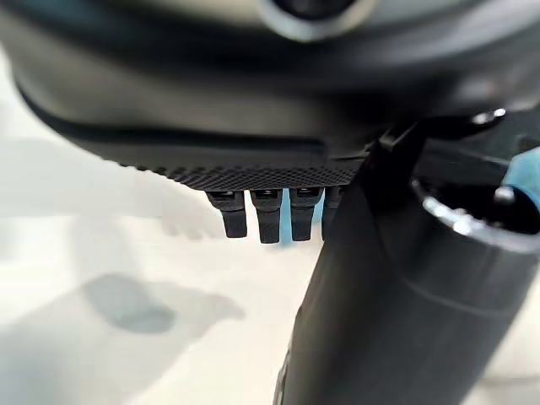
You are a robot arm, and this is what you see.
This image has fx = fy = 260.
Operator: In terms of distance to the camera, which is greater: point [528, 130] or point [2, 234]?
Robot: point [2, 234]
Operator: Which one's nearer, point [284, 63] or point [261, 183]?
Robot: point [284, 63]
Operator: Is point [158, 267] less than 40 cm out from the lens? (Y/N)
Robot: Y
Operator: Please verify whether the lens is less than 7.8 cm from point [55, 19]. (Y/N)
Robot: Y
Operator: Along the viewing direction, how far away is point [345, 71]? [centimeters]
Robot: 4.9 cm
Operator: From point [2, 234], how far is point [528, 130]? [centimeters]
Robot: 26.0 cm
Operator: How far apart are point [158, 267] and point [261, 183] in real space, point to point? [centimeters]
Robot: 18.9 cm
